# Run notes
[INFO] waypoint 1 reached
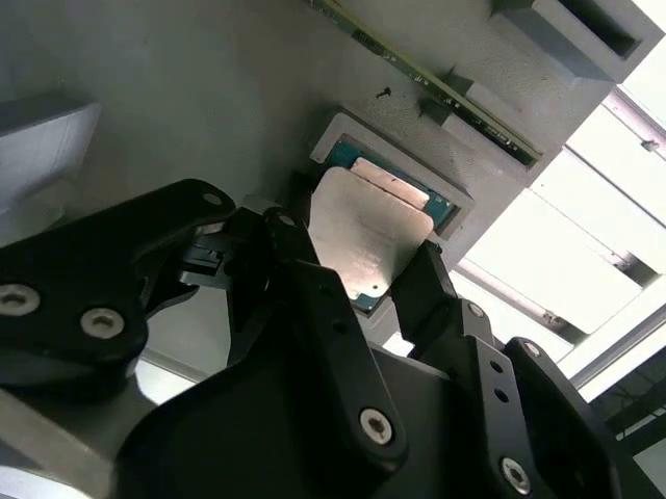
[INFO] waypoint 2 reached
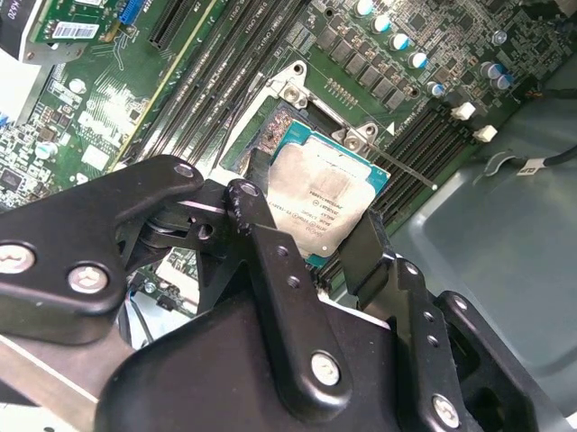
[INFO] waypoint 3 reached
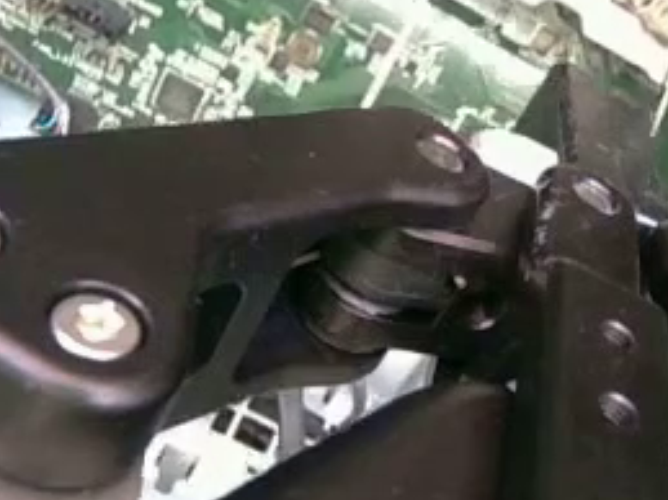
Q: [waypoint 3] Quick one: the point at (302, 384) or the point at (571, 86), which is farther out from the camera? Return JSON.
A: {"value": "point at (571, 86)"}
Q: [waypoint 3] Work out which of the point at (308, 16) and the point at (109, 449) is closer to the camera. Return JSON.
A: {"value": "point at (109, 449)"}
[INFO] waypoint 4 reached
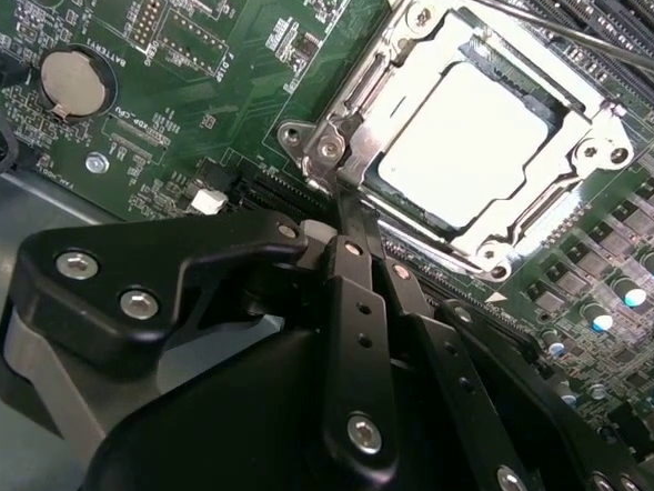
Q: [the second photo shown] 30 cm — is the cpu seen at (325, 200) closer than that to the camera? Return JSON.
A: {"value": true}
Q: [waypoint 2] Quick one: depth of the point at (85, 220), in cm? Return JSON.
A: {"value_cm": 7.4}
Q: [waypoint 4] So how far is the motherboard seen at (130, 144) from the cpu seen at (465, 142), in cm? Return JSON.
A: {"value_cm": 11.3}
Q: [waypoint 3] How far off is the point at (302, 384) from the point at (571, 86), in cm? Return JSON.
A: {"value_cm": 7.3}
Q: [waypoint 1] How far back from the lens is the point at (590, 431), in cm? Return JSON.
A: {"value_cm": 9.0}
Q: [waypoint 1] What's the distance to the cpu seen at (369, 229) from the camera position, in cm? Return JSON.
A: {"value_cm": 14.3}
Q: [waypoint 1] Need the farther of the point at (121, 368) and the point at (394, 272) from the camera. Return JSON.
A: {"value": "point at (394, 272)"}
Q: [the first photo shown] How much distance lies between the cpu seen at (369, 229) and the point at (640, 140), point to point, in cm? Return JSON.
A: {"value_cm": 10.7}
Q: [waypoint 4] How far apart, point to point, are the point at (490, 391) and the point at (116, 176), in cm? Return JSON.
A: {"value_cm": 14.0}
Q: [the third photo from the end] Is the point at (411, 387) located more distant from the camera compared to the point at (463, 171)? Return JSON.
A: {"value": false}
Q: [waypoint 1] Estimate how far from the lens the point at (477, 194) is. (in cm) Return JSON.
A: {"value_cm": 15.1}
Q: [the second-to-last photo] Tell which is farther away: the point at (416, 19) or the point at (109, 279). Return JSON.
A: {"value": "point at (416, 19)"}
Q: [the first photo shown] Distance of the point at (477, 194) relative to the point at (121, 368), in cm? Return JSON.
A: {"value_cm": 12.9}
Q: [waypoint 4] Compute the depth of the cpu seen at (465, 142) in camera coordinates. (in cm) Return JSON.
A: {"value_cm": 14.1}
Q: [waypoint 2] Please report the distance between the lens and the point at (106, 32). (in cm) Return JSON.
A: {"value_cm": 17.7}
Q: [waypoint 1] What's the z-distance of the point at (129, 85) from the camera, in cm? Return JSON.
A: {"value_cm": 13.3}
